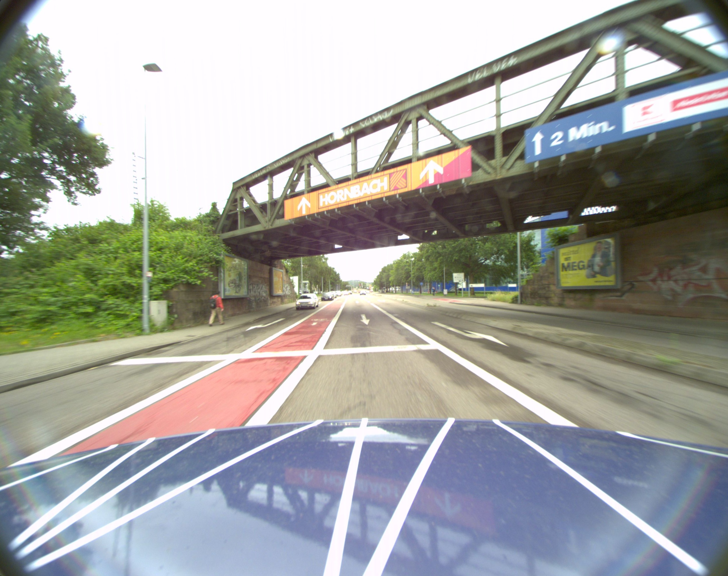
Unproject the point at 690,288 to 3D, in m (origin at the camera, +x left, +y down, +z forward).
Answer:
(-13.18, -0.08, 10.37)

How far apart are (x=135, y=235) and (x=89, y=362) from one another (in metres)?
9.95

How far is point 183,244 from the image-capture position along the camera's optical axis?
13390 mm

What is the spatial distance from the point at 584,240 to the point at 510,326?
423 inches

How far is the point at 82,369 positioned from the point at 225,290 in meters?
10.2

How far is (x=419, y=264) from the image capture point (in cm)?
6824

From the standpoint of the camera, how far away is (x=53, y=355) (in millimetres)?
6888

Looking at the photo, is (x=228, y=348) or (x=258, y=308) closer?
(x=228, y=348)

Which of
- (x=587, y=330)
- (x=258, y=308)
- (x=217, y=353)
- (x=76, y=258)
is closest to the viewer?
(x=217, y=353)

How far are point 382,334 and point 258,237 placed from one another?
40.7 feet

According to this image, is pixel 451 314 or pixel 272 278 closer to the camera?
pixel 451 314

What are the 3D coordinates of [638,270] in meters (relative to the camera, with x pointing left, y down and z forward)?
(-13.08, -0.95, 12.23)

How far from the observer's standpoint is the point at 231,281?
16398 millimetres

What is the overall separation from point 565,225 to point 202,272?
20.0 metres

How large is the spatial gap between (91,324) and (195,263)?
4607 millimetres

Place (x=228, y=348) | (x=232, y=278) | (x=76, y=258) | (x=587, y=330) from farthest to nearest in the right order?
(x=232, y=278), (x=76, y=258), (x=587, y=330), (x=228, y=348)

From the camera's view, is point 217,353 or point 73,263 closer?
point 217,353

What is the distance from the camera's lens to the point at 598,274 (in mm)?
13946

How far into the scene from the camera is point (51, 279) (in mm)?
10442

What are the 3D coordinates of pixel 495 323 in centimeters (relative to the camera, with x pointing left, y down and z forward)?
(-494, 125, 969)

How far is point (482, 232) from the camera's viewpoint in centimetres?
1698

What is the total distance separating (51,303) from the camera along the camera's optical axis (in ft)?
30.0

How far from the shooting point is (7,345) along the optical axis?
706 cm
